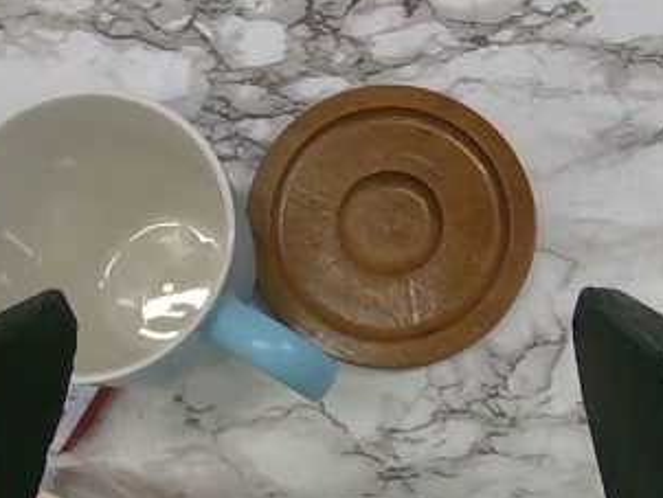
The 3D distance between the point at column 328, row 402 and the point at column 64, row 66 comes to 7 inches.
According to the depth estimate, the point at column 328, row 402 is 13 inches from the camera.
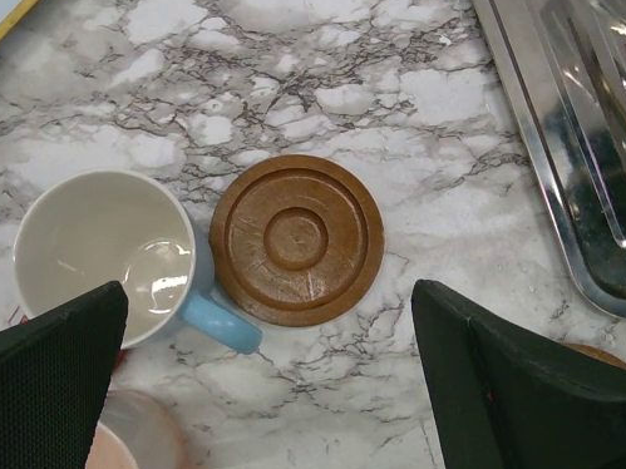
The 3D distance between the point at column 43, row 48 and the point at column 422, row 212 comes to 11 inches.
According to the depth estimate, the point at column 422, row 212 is 13 inches from the camera.
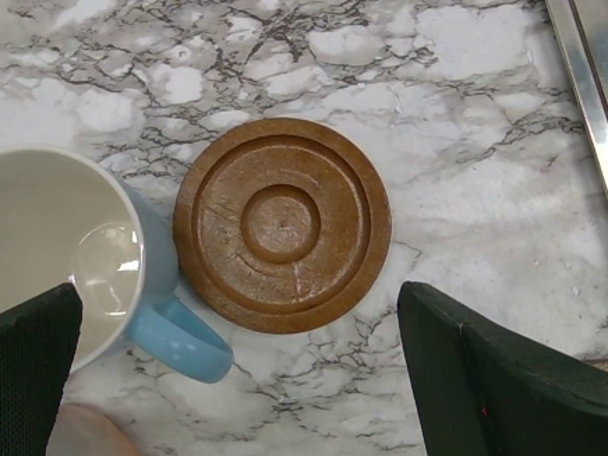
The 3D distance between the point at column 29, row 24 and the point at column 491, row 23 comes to 10 inches.
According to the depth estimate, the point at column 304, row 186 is 11 inches from the camera.
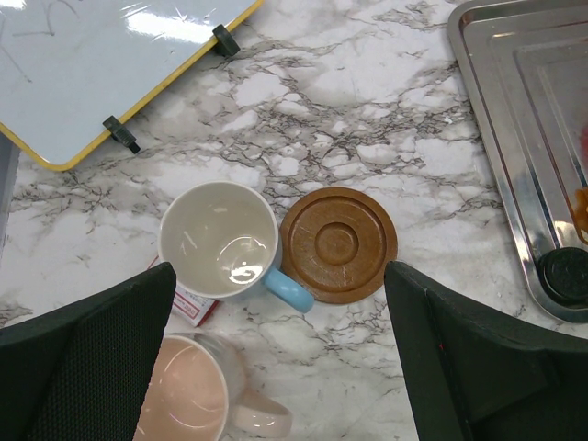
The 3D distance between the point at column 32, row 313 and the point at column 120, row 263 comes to 4 inches.
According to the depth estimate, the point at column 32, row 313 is 13 inches from the camera.
